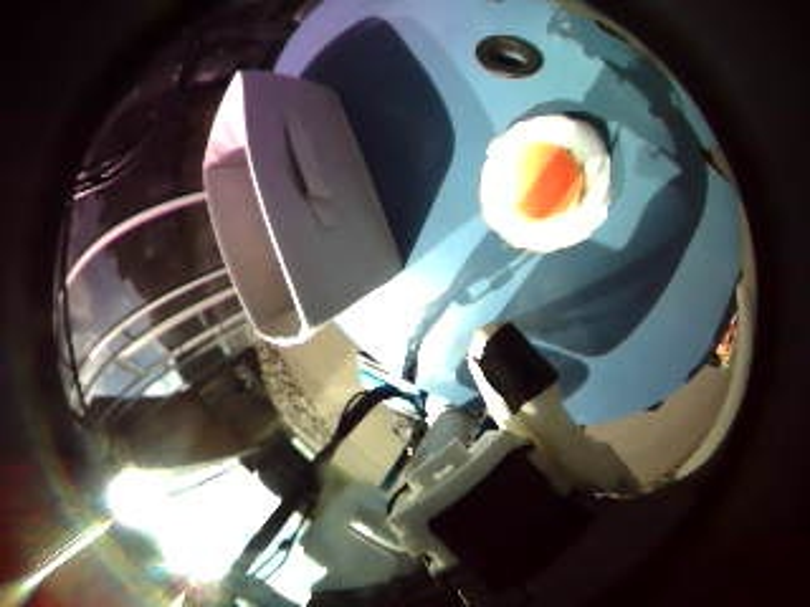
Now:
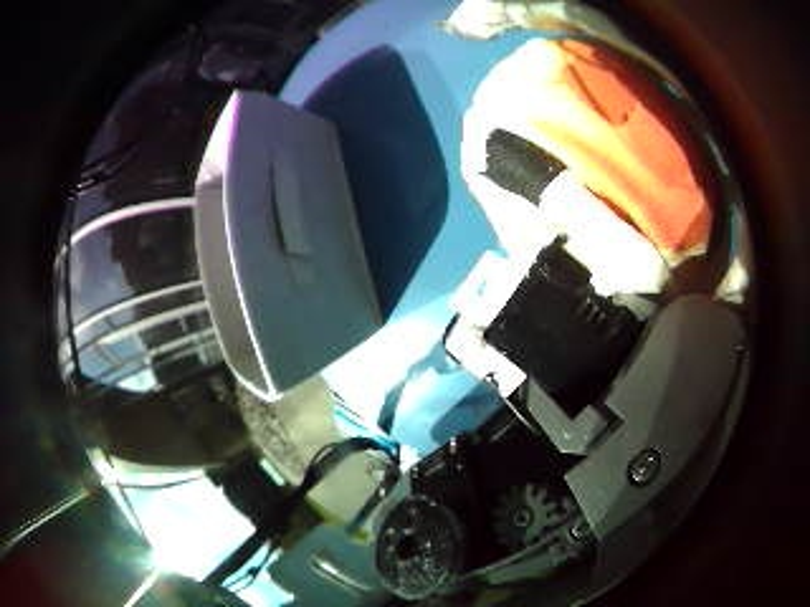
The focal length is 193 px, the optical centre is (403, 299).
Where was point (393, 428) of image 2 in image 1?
[418, 376]
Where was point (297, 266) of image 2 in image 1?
[319, 208]
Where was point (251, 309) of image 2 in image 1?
[282, 242]
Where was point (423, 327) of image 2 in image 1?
[443, 263]
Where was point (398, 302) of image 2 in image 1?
[416, 242]
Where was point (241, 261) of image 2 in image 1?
[268, 201]
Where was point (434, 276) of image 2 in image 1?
[448, 211]
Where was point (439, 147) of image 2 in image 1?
[442, 101]
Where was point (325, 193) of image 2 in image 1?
[336, 147]
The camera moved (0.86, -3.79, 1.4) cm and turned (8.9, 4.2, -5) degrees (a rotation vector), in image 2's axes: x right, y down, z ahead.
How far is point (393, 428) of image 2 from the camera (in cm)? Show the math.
Match in image 1: (418, 376)
Lens distortion: too large to triangulate
Depth ~ 31.9 cm
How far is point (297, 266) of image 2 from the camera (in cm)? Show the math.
Match in image 1: (319, 208)
Lens distortion: too large to triangulate
Depth ~ 15.5 cm
